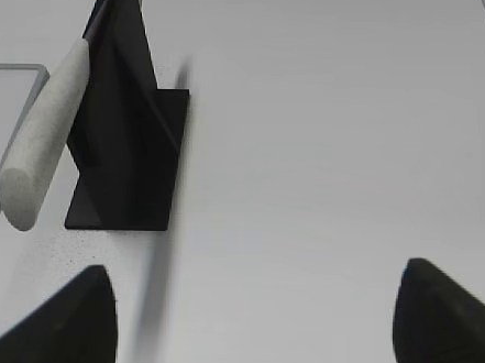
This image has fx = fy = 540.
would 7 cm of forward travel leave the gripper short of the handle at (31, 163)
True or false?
True
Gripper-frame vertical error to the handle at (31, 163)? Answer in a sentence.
The up/down move of the end effector in its own frame that lines it up with the handle at (31, 163) is 2.1 cm down.
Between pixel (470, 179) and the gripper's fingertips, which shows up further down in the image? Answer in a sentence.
The gripper's fingertips are further down in the image.
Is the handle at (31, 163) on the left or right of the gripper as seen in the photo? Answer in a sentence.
With respect to the fingers, the handle at (31, 163) is located on the left.
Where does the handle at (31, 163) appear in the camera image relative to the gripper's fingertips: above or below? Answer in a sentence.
In the camera image, the handle at (31, 163) is above the gripper's fingertips.
